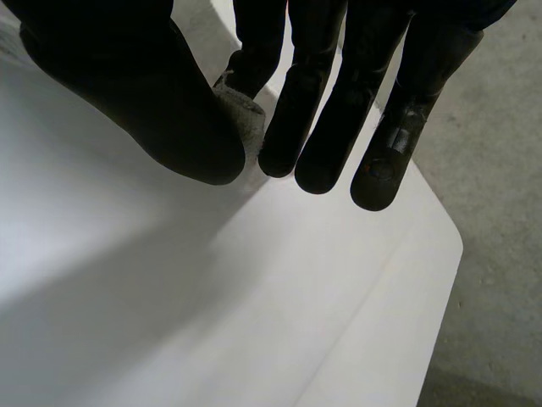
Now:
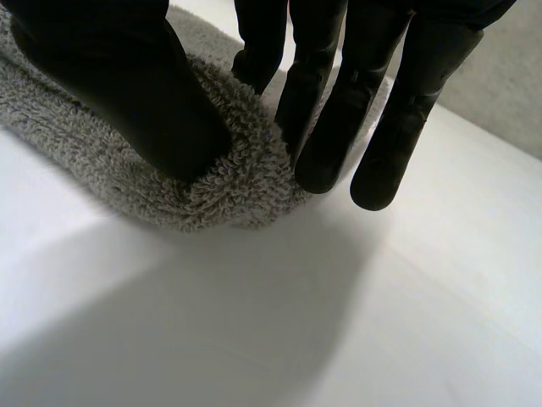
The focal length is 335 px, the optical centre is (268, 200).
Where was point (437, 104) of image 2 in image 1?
hidden
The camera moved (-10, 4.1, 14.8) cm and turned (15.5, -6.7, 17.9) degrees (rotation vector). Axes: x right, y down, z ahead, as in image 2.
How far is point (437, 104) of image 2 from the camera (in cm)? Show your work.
In image 1: hidden, so can't triangulate
Depth by eye ≈ 60.6 cm
